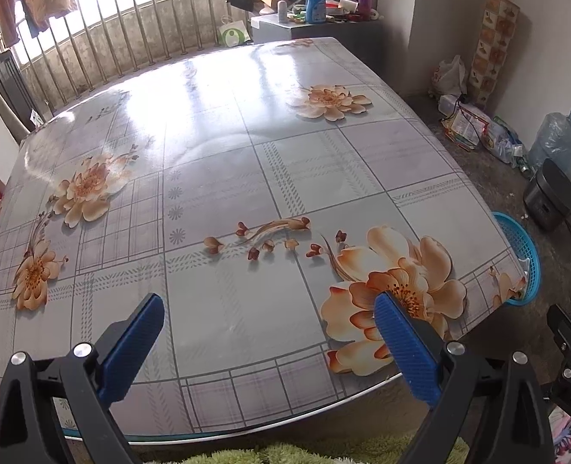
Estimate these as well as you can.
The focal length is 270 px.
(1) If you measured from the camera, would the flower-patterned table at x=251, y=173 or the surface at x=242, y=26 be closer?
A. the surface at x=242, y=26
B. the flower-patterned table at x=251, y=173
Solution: B.
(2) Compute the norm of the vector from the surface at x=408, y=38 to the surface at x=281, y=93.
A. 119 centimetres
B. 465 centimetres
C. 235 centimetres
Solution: A.
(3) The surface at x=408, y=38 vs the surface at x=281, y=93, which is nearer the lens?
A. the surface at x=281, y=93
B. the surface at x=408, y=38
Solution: A.
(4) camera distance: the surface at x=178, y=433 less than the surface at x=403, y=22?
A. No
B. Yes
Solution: B.
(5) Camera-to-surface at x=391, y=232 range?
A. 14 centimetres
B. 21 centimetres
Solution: B.
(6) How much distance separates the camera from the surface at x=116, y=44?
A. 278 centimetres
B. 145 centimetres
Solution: B.
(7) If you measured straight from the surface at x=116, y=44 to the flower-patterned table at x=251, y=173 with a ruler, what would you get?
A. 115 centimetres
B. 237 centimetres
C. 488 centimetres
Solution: B.
